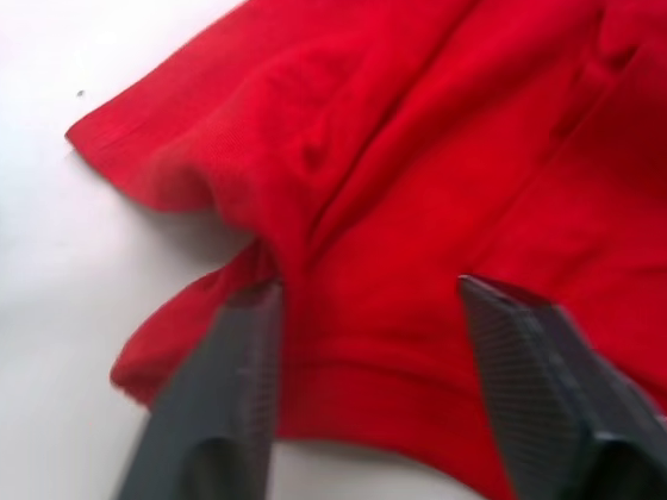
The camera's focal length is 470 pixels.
distance the t-shirt at [440, 147] and pixel [432, 106]
I need it in centimeters. Number only.
1.1
which one is more distant pixel [603, 237] or pixel [363, 44]
pixel [363, 44]
What's the z-distance of the t-shirt at [440, 147] from the camera in centimeters? Number only.
12.5
How much farther into the scene does pixel [432, 106] lie than pixel [380, 477] in centimeters? Number only.
2.5
Tell me how far into the scene pixel [524, 264] sits, measured from the camera. I need it in centimeters. Number only.
10.8
Camera distance of pixel [254, 150] in centimeters? Number only.
10.1
